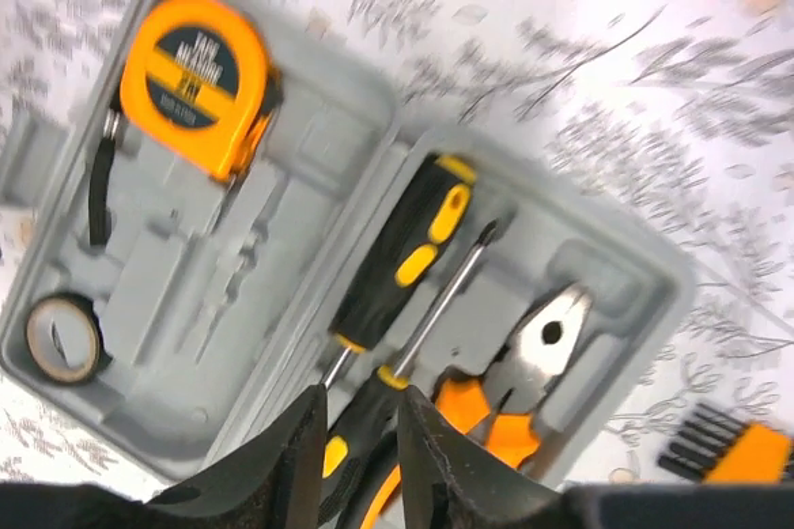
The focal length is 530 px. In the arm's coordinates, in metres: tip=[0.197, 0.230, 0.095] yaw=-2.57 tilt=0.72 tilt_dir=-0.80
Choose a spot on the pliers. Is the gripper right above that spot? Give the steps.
Pliers: at (509, 395)
Where the gripper would land: (395, 347)
Gap right in the image ≈ 0.047 m
Gap up in the image ≈ -0.018 m
Image right, in the arm's axes = (cos(yaw), sin(yaw)) = (cos(-2.57), sin(-2.57)) = (-0.841, -0.541)
Image up, in the arm's axes = (-sin(yaw), cos(yaw)) = (0.541, -0.841)
Move = gap right * image right + gap up * image up = 0.047 * (-0.841, -0.541) + (-0.018) * (0.541, -0.841) = (-0.049, -0.010) m
Target = tip + move = (0.197, 0.230) + (-0.049, -0.010) = (0.148, 0.220) m
Distance to move = sqrt((-0.049)^2 + (-0.010)^2) = 0.050 m
Lined up (within 0.02 m)? 0.050 >= 0.02, so no
